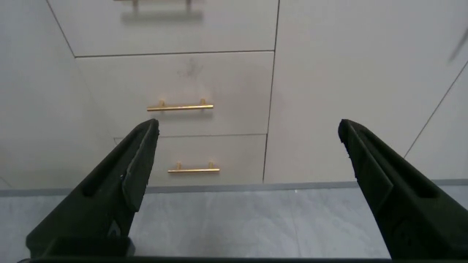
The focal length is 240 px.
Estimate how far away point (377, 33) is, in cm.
46.1
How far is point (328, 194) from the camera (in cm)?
84.9
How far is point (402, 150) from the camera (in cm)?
69.9
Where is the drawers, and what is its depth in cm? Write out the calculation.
Pixel: (175, 80)
Edge pixels: (93, 96), (269, 93)
Size in the image = sqrt((269 - 93)^2 + (96 - 93)^2) = 176 px
Actual size: about 40.8 cm
Distance = focal length * actual size / size in the image = 240 * 40.8 / 176 = 55.6 cm
